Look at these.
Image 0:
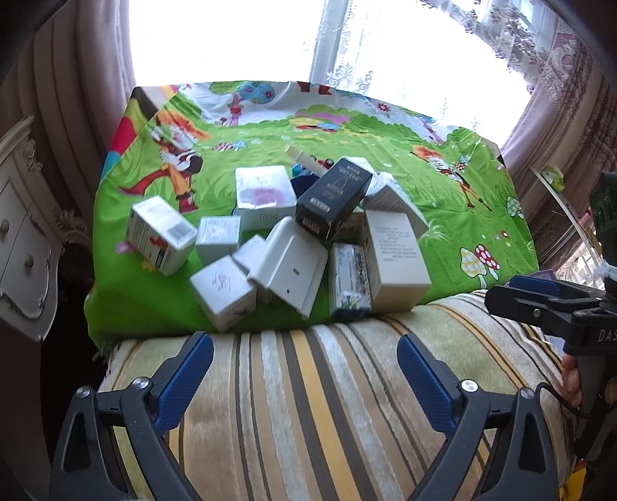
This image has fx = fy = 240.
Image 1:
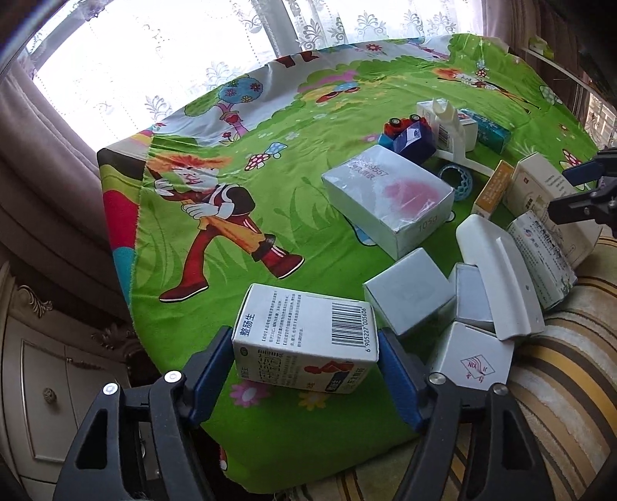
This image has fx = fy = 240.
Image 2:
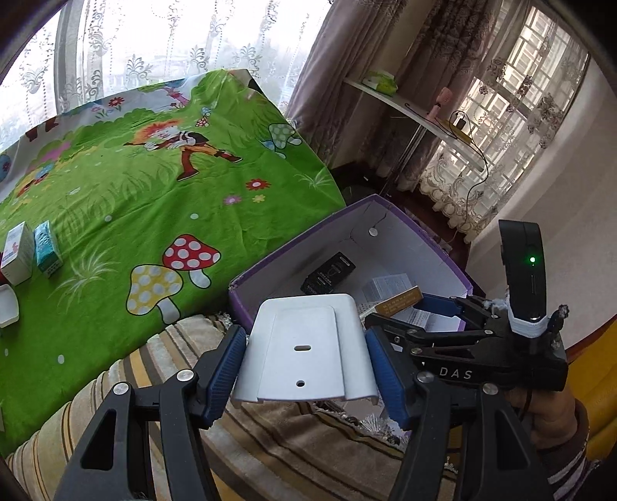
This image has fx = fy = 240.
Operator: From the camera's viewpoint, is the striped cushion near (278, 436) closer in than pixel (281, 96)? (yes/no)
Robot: Yes.
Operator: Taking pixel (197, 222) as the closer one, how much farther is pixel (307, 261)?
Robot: 11.3 cm.
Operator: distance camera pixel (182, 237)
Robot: 24.1 cm.
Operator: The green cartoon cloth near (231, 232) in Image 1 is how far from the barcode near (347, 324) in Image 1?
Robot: 15.8 cm.
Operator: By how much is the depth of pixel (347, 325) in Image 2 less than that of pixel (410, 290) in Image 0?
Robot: 8.0 cm.
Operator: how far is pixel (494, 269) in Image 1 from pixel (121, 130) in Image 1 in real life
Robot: 67.8 cm.
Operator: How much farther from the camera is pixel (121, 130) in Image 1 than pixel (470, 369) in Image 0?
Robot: 23.6 cm.
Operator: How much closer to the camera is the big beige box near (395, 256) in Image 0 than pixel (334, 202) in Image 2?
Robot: 14.3 cm.
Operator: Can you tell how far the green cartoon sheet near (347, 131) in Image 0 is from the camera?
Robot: 49.7 cm.
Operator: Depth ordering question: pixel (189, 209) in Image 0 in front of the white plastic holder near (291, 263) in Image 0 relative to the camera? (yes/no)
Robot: No.
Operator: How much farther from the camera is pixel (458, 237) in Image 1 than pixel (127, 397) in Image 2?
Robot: 7.1 cm.
